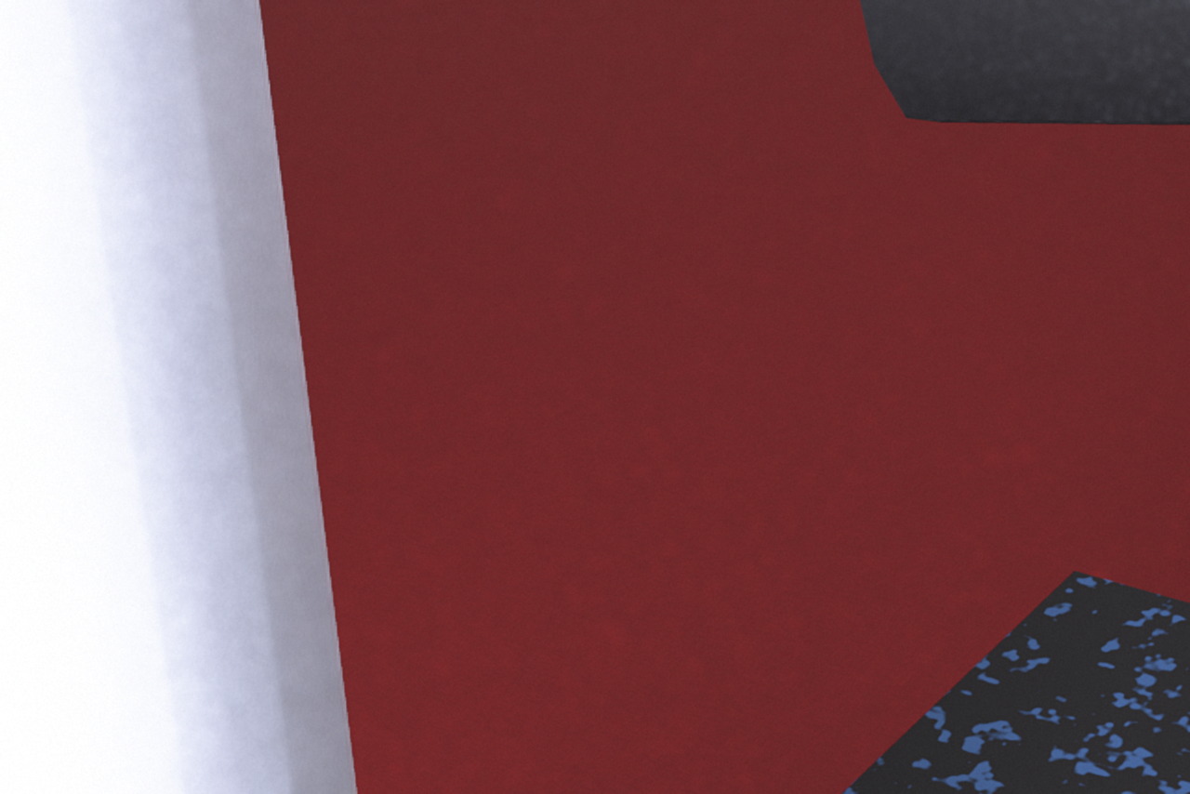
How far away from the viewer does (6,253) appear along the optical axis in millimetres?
283

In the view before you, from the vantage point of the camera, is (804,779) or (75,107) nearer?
(75,107)

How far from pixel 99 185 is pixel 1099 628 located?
52.7 cm

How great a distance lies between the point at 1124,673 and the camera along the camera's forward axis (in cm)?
72.1

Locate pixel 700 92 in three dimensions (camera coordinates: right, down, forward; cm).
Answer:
(15.8, -45.5, 329.7)

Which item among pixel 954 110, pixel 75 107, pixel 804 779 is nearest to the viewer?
pixel 75 107

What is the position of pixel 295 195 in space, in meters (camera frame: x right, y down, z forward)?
(-0.436, -0.293, 3.209)

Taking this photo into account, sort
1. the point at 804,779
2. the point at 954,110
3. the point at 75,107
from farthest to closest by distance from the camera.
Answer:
the point at 804,779 > the point at 954,110 > the point at 75,107

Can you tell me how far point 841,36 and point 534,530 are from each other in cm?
141.3

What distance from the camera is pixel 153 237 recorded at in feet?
0.957

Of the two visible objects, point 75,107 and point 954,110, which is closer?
point 75,107

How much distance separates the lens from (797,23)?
3.495 m

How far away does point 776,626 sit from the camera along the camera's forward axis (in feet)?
6.664

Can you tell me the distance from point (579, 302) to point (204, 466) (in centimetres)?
242.0

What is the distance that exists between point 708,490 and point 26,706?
197.8 centimetres

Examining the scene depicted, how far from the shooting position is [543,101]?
337.9cm

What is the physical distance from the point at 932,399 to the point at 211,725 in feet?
6.842

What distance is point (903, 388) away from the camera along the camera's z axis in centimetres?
238.8

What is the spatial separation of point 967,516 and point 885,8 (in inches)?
68.23

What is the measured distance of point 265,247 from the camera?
0.312 m

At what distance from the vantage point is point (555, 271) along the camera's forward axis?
2814 mm

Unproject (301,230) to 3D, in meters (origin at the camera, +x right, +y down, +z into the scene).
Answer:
(-0.410, -0.233, 3.087)
